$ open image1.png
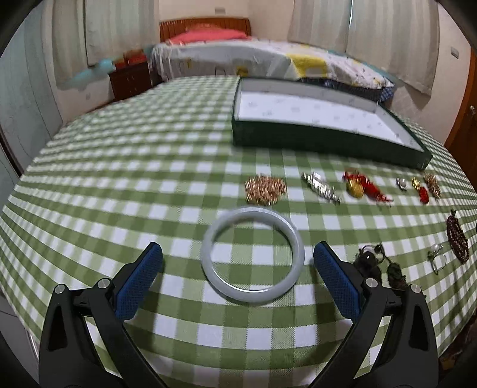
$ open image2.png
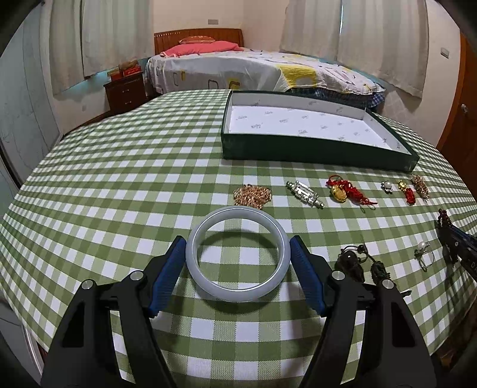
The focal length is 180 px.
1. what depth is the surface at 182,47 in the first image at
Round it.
It's roughly 102 cm from the lens.
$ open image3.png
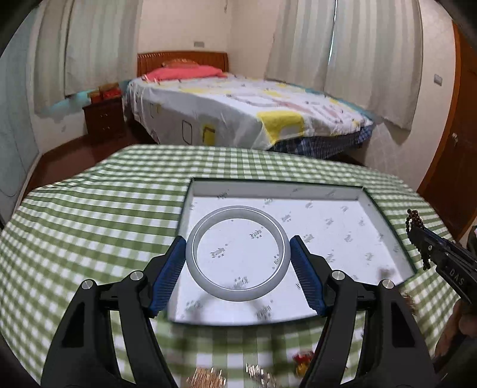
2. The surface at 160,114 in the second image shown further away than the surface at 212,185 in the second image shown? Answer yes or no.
yes
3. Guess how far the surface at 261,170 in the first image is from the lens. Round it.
Its depth is about 18 cm.
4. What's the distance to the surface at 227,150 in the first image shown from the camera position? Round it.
About 20 cm from the camera.
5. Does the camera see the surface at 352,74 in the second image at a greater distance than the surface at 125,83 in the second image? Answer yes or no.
no
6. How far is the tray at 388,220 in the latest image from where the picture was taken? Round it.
It's about 24 cm away.
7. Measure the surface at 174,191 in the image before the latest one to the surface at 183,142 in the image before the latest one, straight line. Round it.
roughly 10 cm
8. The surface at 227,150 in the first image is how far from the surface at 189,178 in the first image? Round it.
Roughly 5 cm.
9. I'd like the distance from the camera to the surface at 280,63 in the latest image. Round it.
Maybe 166 cm.
